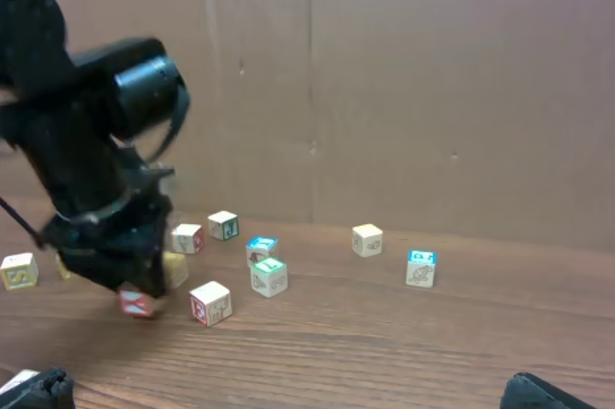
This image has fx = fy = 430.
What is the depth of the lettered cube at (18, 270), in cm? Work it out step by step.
Actual size ≈ 4.0 cm
Edges: (16, 254), (22, 288)
Apparent size = √((22 − 16)² + (288 − 254)²) = 35 px
Distance = focal length × actual size ÷ apparent size = 430 × 4.0 ÷ 35 = 49.1 cm
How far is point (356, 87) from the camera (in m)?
0.552
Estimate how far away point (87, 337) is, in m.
0.411
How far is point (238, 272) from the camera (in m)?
0.519
